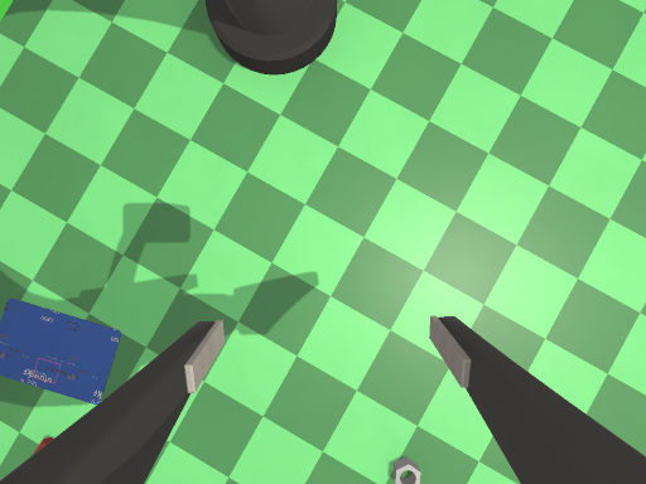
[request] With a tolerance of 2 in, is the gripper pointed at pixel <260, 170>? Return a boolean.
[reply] false
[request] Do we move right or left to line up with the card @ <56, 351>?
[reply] Left, I think.
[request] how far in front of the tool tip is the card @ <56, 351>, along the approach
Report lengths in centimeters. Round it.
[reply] That'd be 10 cm.
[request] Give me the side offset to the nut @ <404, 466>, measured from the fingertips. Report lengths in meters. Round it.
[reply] 0.05 m to the right, approximately.
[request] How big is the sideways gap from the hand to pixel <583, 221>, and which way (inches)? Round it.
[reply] That's 7 in to the right.
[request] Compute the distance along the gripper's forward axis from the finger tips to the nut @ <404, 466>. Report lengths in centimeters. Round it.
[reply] 7 cm along the approach axis.
